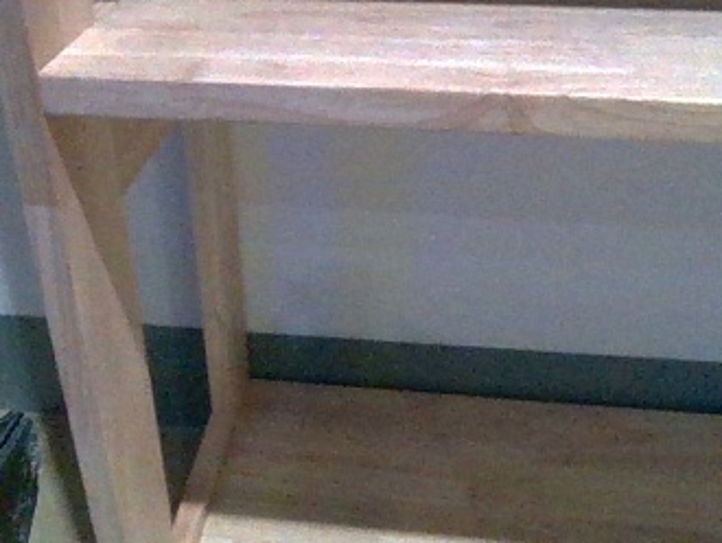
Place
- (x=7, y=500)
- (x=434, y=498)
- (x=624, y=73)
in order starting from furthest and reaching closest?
(x=434, y=498)
(x=624, y=73)
(x=7, y=500)

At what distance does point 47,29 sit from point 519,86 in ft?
0.607

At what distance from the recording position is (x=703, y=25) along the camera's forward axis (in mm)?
381

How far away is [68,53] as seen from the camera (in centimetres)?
34.8

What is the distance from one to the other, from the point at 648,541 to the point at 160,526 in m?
0.352

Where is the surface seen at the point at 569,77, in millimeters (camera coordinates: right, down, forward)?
(77, -72, 326)

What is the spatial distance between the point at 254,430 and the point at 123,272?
0.332m

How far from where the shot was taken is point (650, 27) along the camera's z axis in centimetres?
37.8

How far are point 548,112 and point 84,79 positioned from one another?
0.174 m

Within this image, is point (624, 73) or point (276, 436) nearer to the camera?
point (624, 73)

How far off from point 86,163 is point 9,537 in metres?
0.300

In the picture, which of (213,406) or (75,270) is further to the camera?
(213,406)

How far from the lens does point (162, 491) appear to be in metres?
0.530

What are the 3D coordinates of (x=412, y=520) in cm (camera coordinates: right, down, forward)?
(3.8, 18.5, 65.8)

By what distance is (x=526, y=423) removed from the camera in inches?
29.20

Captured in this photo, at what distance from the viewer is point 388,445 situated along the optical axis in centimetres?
71.7

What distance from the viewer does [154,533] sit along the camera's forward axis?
0.521m

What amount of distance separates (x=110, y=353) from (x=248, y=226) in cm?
30.1

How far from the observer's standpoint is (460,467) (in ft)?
2.301

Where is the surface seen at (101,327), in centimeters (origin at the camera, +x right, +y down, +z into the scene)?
(-12.3, 2.6, 40.7)

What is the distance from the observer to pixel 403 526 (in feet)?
2.138

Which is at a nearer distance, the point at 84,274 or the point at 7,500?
the point at 7,500

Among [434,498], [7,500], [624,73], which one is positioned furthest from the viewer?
[434,498]
